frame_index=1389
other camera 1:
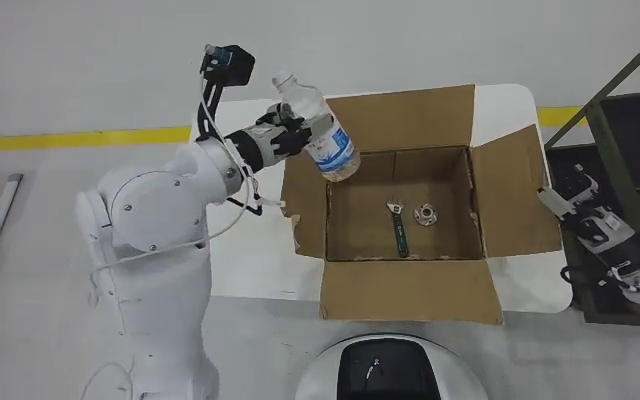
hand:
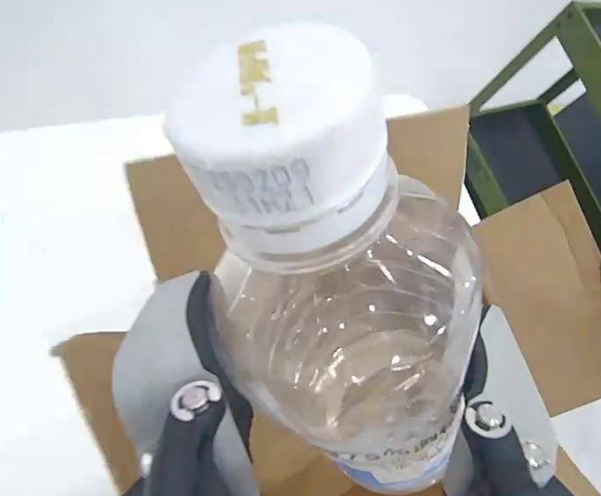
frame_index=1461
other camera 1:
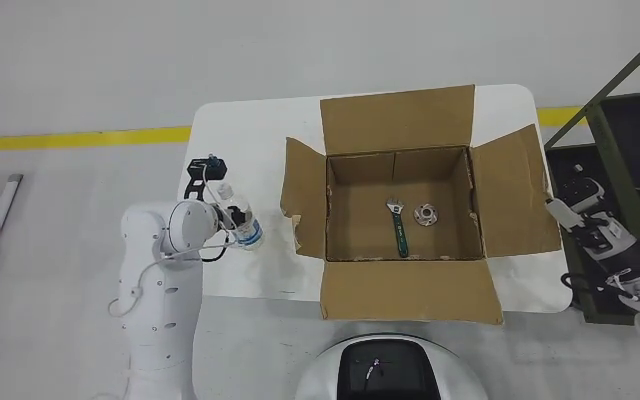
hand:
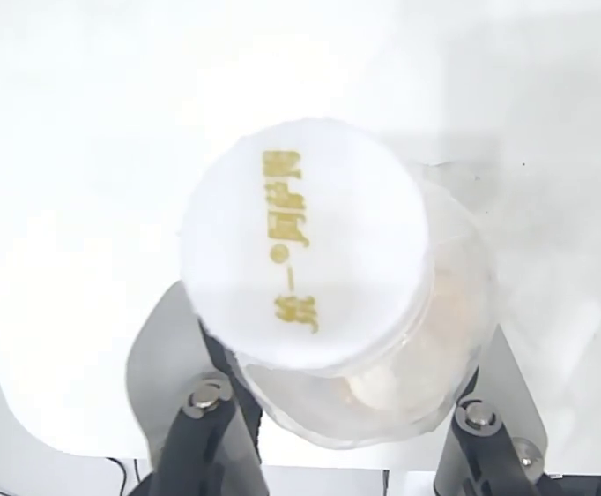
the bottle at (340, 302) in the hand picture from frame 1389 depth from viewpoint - 9cm
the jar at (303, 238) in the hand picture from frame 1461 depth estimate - 7cm
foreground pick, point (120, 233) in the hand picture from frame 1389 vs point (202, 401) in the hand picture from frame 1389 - point (202, 401) in the hand picture from frame 1389
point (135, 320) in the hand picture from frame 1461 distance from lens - 28cm
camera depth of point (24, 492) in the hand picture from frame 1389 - 38cm
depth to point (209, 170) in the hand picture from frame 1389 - 8cm
